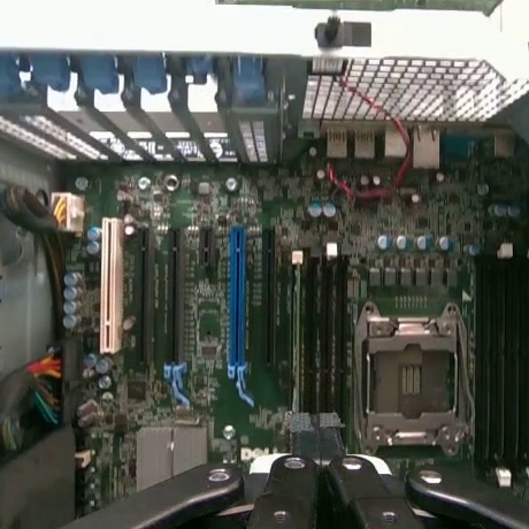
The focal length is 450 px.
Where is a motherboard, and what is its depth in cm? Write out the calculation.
Pixel: (283, 299)
Opposite edges: (76, 338), (520, 297)
Size in the image = √((520 − 76)² + (338 − 297)²) = 446 px
Real size ≈ 30.5 cm
Depth = focal length × real size ÷ size in the image = 450 × 30.5 ÷ 446 = 30.8 cm
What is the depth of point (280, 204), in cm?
31.1
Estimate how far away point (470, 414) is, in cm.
30.7
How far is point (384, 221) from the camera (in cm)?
31.2
